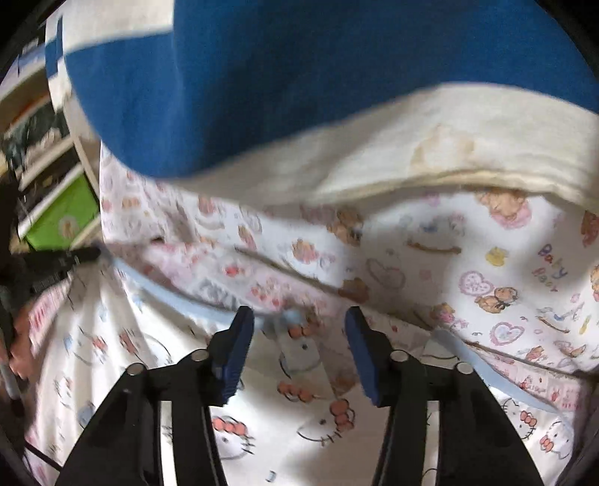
Operator: What's the z-distance of the surface at (278, 258) from the camera?
Robot: Somewhere near 7.7 in.
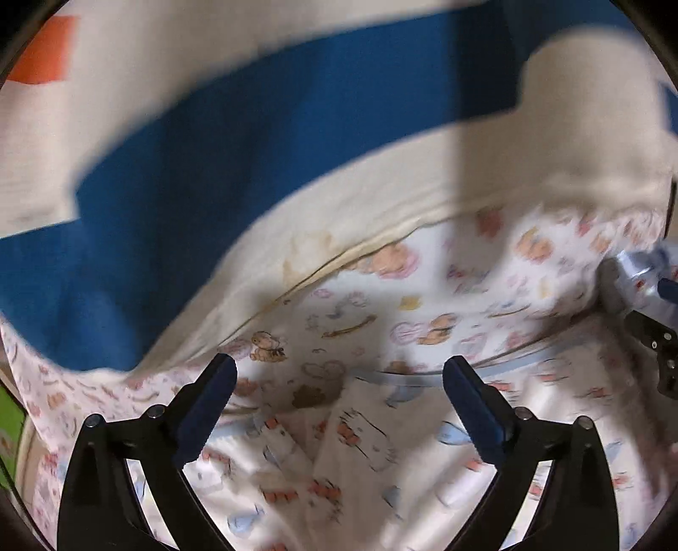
Operator: What's the z-distance of the surface at (356, 125) from the camera?
Robot: Somewhere near 3.9 in.
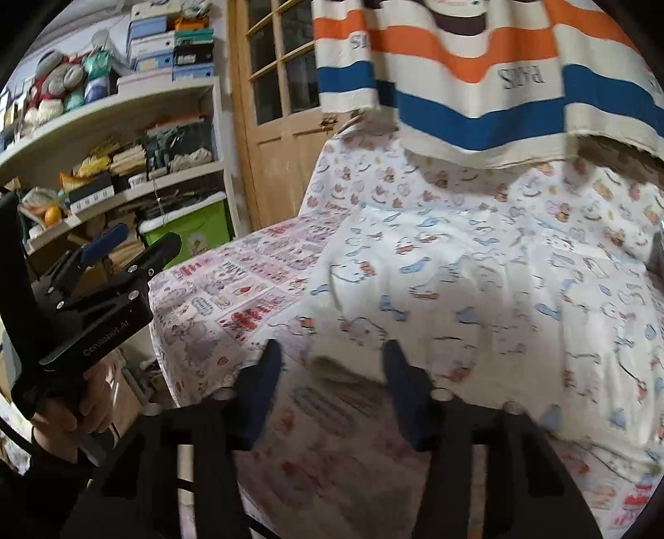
Operator: What's the z-distance of the surface at (302, 390) from the camera?
Robot: Somewhere near 5.6 in.
